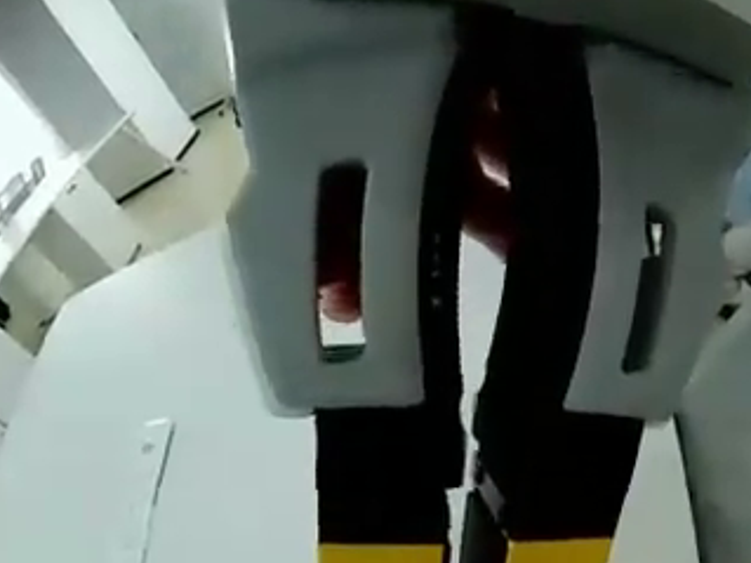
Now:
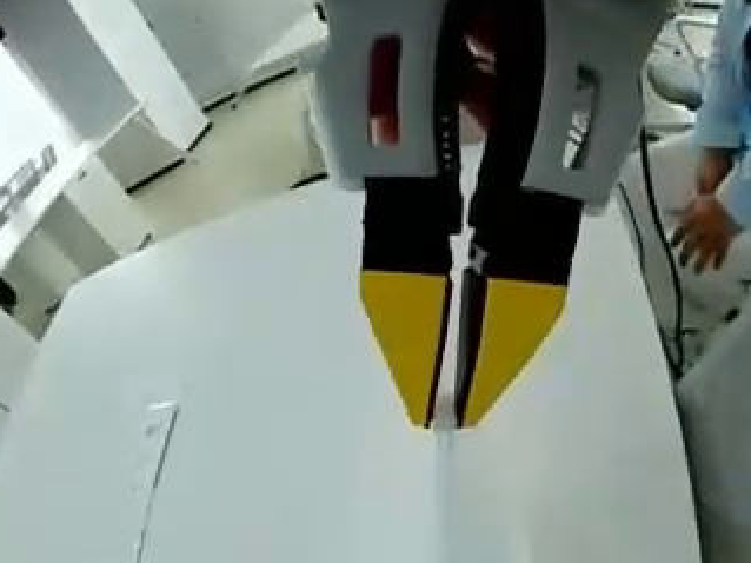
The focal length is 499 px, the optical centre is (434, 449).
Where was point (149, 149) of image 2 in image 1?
[138, 159]
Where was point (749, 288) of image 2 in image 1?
[742, 284]
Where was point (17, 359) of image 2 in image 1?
[13, 375]
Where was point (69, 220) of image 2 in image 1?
[60, 233]
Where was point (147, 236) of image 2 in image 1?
[138, 248]
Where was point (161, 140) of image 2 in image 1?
[149, 149]
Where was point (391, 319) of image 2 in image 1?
moved
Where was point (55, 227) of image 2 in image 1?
[46, 240]
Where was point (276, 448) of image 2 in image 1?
[274, 461]
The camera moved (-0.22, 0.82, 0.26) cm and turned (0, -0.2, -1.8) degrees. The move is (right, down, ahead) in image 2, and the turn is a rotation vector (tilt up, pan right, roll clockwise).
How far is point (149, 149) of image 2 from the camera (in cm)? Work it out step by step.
Same point in image 1: (138, 159)
Lens distortion: too large to triangulate
Depth ≈ 288.6 cm
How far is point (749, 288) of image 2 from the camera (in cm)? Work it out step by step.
Same point in image 1: (742, 284)
Lens distortion: too large to triangulate
Depth ≈ 75.4 cm
